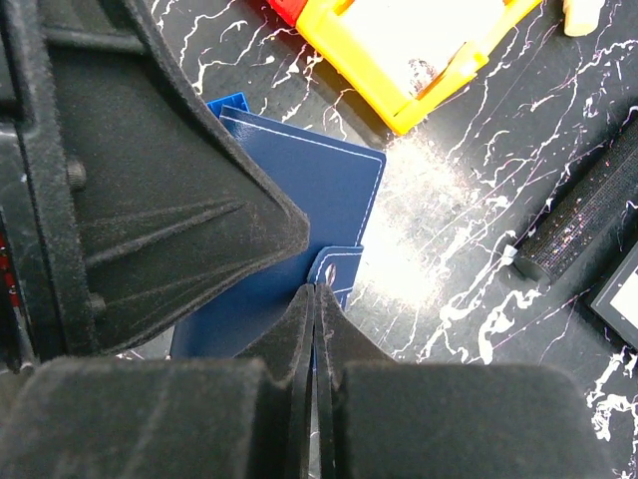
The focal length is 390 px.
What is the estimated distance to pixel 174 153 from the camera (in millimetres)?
92

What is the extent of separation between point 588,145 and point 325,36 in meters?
0.265

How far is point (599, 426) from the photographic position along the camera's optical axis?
14.04 inches

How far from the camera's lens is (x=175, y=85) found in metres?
0.077

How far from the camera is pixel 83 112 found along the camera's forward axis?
0.075 metres

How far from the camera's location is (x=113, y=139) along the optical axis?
0.081 metres

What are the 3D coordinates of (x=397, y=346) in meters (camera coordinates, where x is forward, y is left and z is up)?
(0.335, -0.067, -0.089)

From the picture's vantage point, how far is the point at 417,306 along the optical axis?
0.338 metres

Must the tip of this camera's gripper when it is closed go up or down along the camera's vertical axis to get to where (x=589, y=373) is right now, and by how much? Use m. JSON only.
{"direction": "down", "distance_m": 0.100}

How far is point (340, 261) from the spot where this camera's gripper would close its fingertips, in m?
0.019

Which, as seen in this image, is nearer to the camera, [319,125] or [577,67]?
[319,125]

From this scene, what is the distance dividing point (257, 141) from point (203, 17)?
26.8 centimetres

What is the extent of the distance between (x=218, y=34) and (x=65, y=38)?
29.7 cm

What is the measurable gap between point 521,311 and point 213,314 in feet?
1.020

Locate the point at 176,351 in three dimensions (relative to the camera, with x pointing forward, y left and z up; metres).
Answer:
(0.135, 0.050, -0.038)

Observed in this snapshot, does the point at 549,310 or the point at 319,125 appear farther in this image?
the point at 549,310

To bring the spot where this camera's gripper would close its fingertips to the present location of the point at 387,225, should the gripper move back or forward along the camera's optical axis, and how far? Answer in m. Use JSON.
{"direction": "forward", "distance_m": 0.187}

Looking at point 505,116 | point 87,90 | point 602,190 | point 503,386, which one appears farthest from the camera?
point 505,116

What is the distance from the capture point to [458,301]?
0.343m

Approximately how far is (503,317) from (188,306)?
32.0 centimetres

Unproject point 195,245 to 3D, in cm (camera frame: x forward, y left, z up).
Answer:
(10.5, 3.3, -0.1)

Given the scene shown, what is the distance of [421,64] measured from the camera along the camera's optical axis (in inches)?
12.75

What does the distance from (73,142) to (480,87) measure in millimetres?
357

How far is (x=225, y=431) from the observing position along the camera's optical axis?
0.101ft

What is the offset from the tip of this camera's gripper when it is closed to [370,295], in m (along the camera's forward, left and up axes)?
(0.184, -0.045, -0.025)

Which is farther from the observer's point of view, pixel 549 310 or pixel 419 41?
pixel 549 310

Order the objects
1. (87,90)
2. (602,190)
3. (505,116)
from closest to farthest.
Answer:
1. (87,90)
2. (602,190)
3. (505,116)
